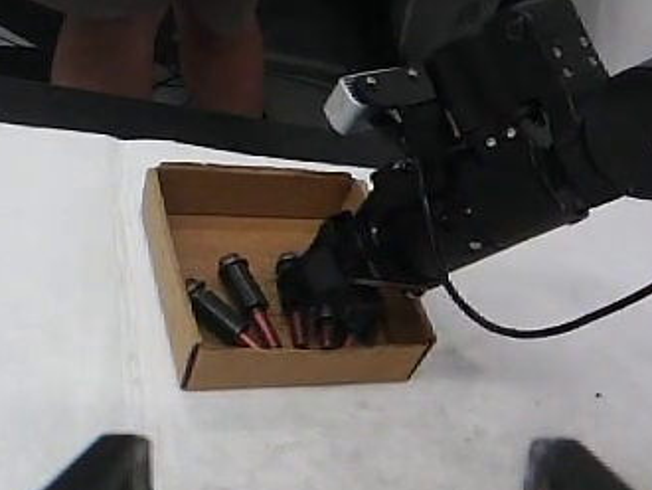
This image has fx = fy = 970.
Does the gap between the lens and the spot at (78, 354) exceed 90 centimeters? No
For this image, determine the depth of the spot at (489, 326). The spot at (489, 326) has a depth from the camera of 62.0 centimeters.
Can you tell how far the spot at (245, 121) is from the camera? Seen from the camera, the spot at (245, 121) lies at a depth of 76.7 centimeters.
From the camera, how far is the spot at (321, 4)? The camera is separated from the spot at (321, 4) by 254.0 centimeters.
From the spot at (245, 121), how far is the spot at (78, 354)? The vector from the spot at (245, 121) to the spot at (78, 354) has a length of 28.0 centimeters.
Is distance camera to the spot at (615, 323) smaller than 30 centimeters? No
